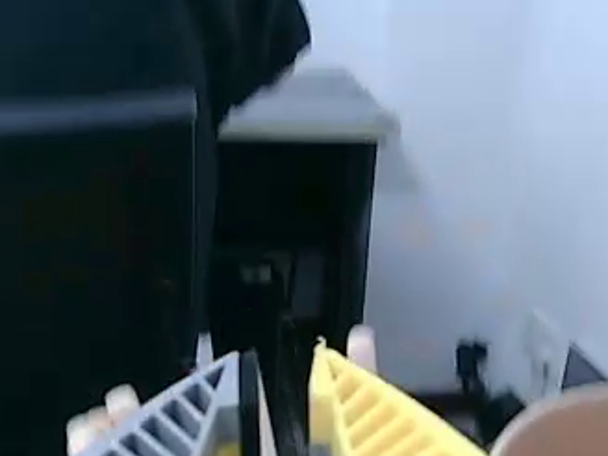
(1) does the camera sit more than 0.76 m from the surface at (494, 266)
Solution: Yes
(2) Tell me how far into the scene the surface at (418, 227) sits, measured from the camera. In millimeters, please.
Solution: 1292 mm
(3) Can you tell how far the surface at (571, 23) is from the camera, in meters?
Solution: 1.022 m
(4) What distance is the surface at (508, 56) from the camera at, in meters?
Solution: 1.194 m
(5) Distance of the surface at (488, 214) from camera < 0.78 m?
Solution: No
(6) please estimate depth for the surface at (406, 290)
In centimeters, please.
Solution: 133.0 cm
